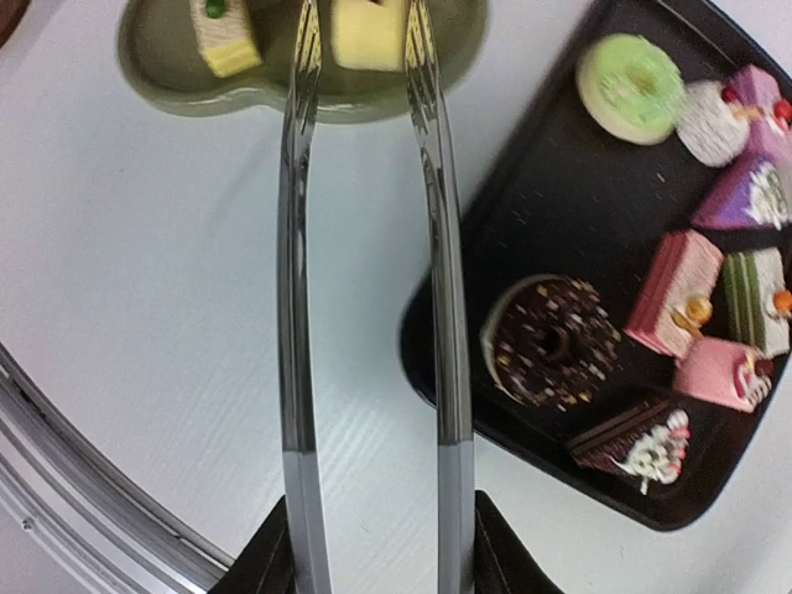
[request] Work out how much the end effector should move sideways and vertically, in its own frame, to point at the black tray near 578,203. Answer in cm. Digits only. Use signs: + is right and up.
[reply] (+11.1, +3.7)
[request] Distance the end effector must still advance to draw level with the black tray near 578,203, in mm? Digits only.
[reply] 162
